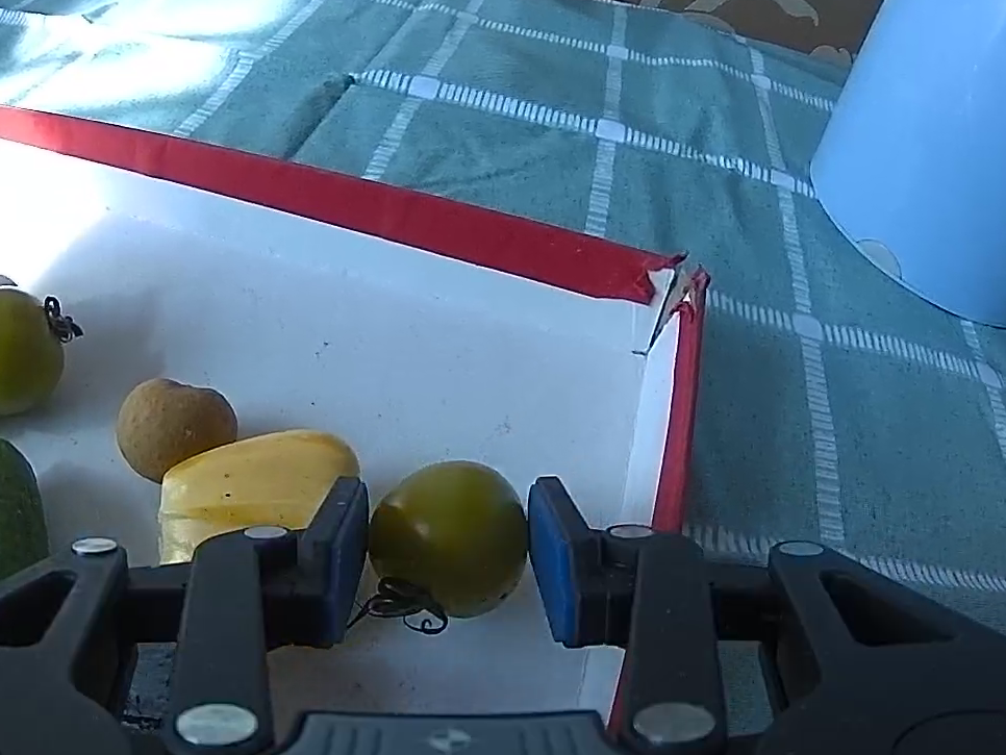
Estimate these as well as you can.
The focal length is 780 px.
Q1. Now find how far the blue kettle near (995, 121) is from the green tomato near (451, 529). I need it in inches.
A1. 11.0 inches.

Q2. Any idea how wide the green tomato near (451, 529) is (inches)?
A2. 1.1 inches.

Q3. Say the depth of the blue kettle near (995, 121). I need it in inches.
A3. 10.1 inches.

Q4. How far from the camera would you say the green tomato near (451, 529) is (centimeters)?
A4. 13.4 centimeters.

